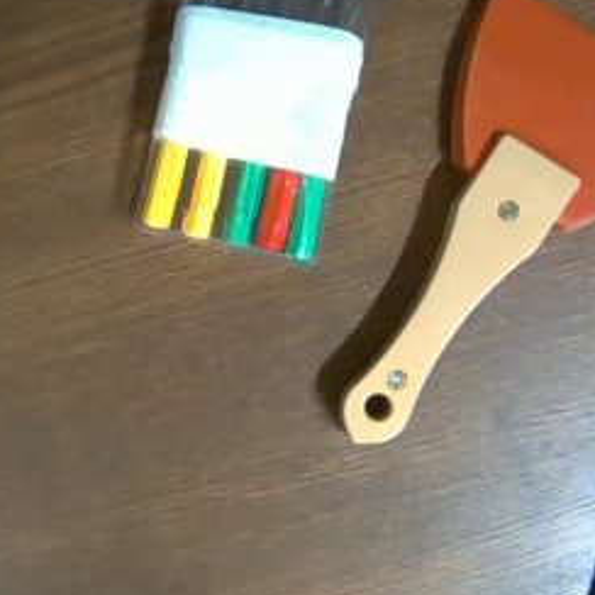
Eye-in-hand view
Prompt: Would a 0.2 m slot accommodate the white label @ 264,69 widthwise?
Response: Yes

